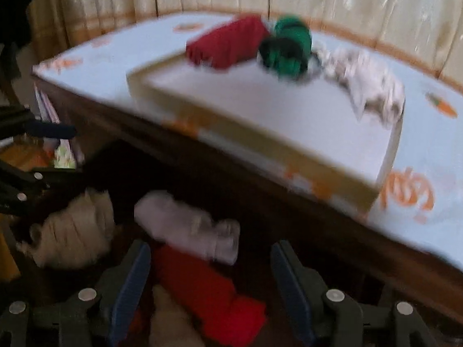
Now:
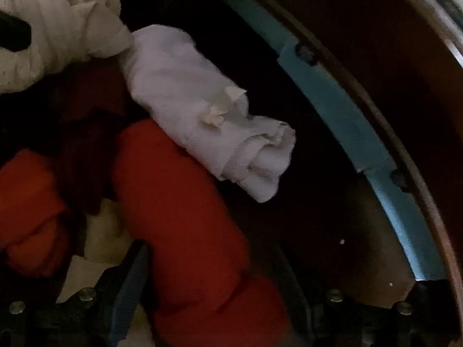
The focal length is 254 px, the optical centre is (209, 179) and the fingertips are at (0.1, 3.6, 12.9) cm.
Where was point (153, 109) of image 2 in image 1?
[165, 239]
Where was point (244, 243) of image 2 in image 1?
[231, 284]
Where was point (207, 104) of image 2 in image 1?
[189, 228]
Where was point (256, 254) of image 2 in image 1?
[240, 289]
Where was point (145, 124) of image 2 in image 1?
[165, 246]
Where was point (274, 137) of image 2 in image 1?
[226, 231]
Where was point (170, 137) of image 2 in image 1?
[178, 251]
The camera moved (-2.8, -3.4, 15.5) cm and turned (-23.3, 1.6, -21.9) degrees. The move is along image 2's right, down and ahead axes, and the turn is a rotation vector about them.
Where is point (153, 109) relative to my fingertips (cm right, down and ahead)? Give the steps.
Same point in image 1: (165, 239)
Lens distortion: small
With the camera's turn undone = (165, 239) rotated by (23.3, -1.6, 21.9) degrees = (158, 114)
Shift in x = 158 − 153 = 5 px, too small to triangulate
Depth ≈ 14.0 cm
Right of the camera ≈ -3.2 cm
Down from the camera ≈ -4.1 cm
From the fingertips = (right, down, depth) − fingertips = (-3.2, -4.1, 14.0) − (0.1, 3.6, 12.9) = (-3.3, -7.7, 1.1) cm
If I closed now, would that point be between the fingertips? no
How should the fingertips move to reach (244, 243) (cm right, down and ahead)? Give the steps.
Same point in image 1: (231, 284)
Lens distortion: too large to triangulate
Depth ≈ 12.9 cm
Right of the camera = (x − centre x) × depth / focal length = (244 − 209) × 12.9 / 254 = 1.8 cm
Down from the camera = (y − centre y) × depth / focal length = (243 − 179) × 12.9 / 254 = 3.3 cm
From the fingertips = (right, down, depth) − fingertips = (1.8, 3.3, 12.9) − (0.1, 3.6, 12.9) = (1.7, -0.3, 0.0) cm
If I closed now, would that point be between the fingertips? yes
